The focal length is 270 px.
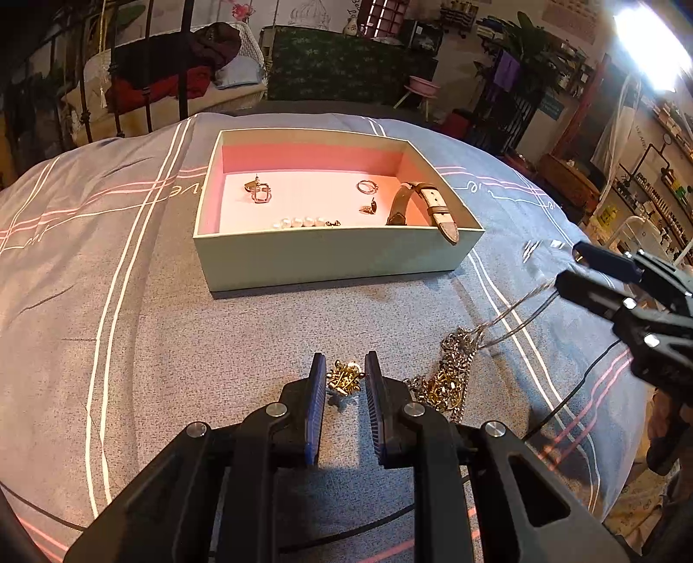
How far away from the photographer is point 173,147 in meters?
0.267

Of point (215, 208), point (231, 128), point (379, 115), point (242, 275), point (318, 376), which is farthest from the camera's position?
point (379, 115)

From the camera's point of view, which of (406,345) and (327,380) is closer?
(327,380)

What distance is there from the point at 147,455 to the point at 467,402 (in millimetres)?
189

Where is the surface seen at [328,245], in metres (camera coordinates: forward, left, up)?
(0.152, 0.010, 0.027)

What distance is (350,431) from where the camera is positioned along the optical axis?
0.403ft

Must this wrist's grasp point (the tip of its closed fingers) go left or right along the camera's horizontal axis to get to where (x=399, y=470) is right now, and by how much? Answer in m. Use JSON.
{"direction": "right", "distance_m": 0.028}

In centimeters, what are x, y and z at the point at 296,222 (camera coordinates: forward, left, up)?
(20.8, 4.1, 5.6)

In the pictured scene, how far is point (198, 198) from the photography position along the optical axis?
212mm

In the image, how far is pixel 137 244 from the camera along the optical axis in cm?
17.6

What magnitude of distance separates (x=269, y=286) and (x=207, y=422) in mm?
93

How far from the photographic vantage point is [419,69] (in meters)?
2.111

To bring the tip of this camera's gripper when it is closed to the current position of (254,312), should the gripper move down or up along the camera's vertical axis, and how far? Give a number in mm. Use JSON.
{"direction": "up", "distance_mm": 22}

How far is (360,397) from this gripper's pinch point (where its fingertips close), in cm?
2.5

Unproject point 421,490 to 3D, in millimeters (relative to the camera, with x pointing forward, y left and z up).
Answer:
(50, -18, -49)

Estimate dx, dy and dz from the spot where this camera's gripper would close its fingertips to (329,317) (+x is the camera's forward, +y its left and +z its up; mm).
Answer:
(33, 10, 19)

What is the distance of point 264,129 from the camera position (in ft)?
0.678

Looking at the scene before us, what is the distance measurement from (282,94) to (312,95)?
0.942 feet

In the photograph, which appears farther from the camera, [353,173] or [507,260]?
[353,173]

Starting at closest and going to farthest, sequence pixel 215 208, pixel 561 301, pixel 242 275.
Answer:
pixel 242 275, pixel 215 208, pixel 561 301

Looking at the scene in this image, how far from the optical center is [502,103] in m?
1.396

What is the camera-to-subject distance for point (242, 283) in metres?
0.159

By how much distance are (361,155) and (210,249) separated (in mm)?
203

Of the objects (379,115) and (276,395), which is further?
(379,115)

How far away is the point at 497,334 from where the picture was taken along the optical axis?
0.607 feet

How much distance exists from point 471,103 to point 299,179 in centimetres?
293.6

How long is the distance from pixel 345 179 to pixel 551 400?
0.285 metres
